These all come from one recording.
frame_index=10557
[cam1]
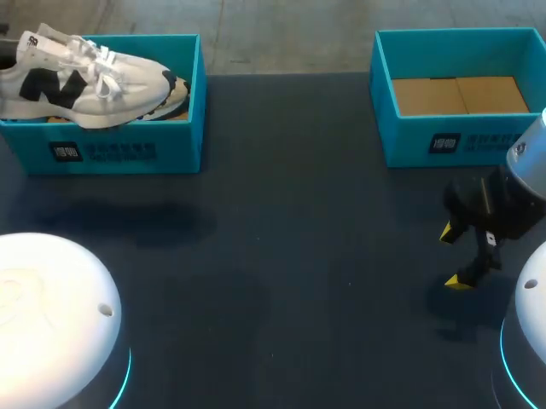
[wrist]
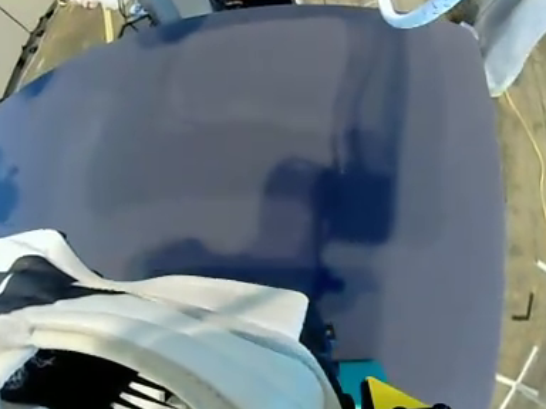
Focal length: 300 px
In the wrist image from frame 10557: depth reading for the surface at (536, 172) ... 110.9 cm
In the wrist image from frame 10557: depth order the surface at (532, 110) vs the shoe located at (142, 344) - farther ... the surface at (532, 110)
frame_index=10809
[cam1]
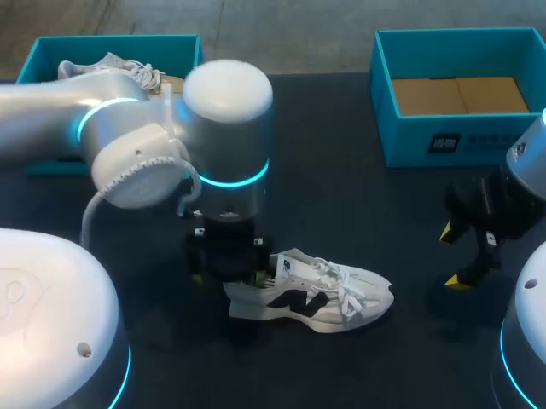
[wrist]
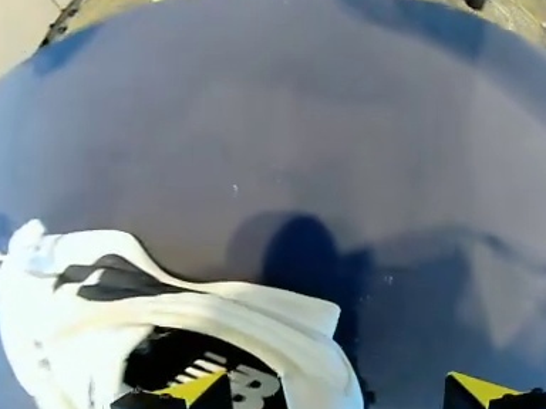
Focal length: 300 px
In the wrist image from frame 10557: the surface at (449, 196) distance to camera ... 41.4 cm
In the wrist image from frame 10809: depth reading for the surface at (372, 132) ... 20.1 cm
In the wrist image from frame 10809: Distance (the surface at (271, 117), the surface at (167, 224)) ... 10.5 cm
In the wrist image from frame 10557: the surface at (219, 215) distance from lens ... 45.2 cm
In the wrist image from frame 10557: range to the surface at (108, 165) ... 49.4 cm
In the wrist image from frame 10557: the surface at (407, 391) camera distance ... 37.3 cm
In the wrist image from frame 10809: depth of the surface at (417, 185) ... 18.9 cm
